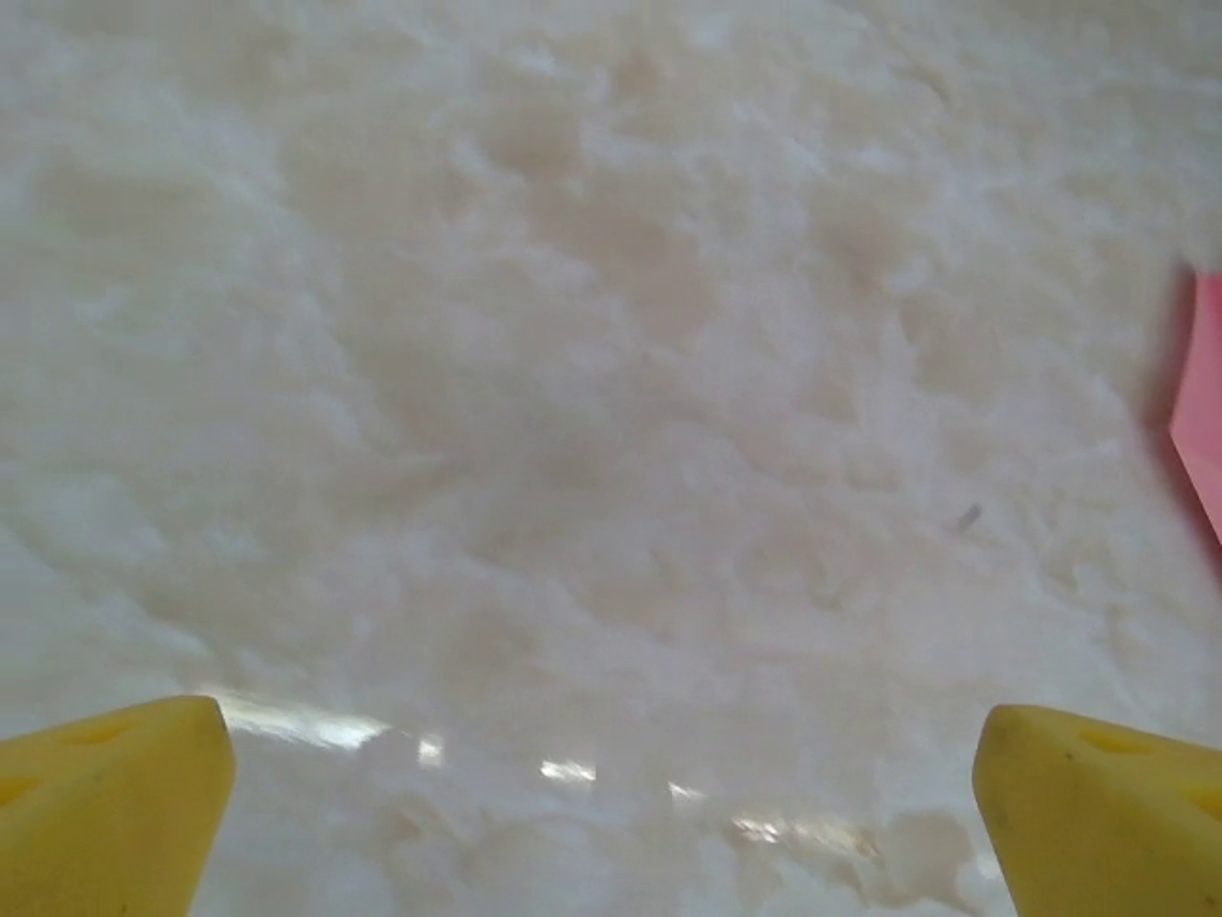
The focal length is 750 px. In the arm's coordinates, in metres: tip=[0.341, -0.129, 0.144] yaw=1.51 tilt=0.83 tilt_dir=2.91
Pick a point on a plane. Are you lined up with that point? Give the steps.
Plane: pixel (1203, 411)
Spot straight below the gripper: (516, 742)
Offset right in the picture ≈ 0.257 m
Offset up in the picture ≈ 0.121 m
Picture right, in the arm's axes = (cos(yaw), sin(yaw)) = (cos(1.51), sin(1.51)) = (0.061, 0.998)
Picture up, in the arm's axes = (-sin(yaw), cos(yaw)) = (-0.998, 0.061)
Move = offset right × picture right + offset up × picture up = 0.257 × (0.061, 0.998) + 0.121 × (-0.998, 0.061) = (-0.105, 0.264) m
New position = tip + move = (0.341, -0.129) + (-0.105, 0.264) = (0.236, 0.135) m
Distance to move = √((-0.105)² + 0.264²) = 0.284 m
Lined up (within 0.02 m)? 0.284 ≥ 0.02, so no
